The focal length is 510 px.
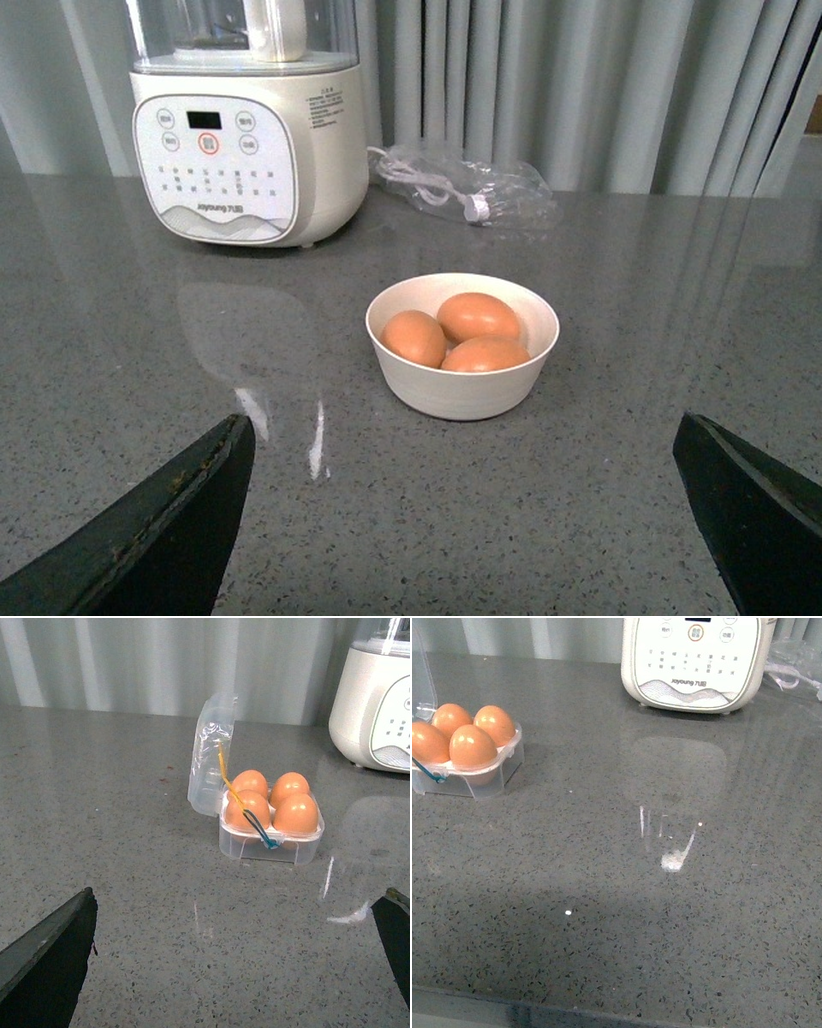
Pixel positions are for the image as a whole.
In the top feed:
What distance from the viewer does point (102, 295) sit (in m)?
0.44

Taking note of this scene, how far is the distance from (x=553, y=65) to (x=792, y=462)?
1.785 feet

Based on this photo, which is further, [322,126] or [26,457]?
[322,126]

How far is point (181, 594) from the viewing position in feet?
0.25

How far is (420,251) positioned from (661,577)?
365mm

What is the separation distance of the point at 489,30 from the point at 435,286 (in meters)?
0.41

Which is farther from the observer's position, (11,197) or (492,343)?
(11,197)

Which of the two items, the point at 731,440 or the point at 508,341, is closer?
the point at 731,440

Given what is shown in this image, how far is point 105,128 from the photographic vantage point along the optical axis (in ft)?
2.43

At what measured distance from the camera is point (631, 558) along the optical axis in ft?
0.75

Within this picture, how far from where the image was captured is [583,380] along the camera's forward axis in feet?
1.12

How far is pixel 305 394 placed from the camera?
32.6 centimetres

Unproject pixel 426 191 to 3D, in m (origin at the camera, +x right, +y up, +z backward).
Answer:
(0.016, 0.152, -0.634)

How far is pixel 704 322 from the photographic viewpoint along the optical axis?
406 mm

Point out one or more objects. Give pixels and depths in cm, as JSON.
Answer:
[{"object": "white bowl", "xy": [463, 386], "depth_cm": 27.7}]

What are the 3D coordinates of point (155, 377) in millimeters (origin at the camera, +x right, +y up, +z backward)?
(-171, -42, -340)

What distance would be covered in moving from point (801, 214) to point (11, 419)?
81.7 cm

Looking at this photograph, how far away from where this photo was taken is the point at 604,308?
1.392 ft
